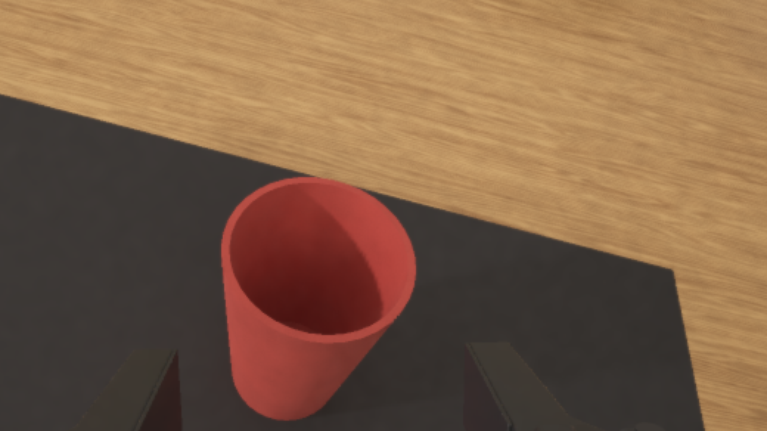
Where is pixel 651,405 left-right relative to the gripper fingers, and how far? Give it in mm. Right: 174mm.
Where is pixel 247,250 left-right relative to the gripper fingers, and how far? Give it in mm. Left: 30mm.
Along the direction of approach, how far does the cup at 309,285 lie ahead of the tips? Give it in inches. About 6.4in.
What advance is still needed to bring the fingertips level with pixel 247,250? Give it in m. About 0.128m.
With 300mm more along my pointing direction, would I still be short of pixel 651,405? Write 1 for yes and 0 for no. 0
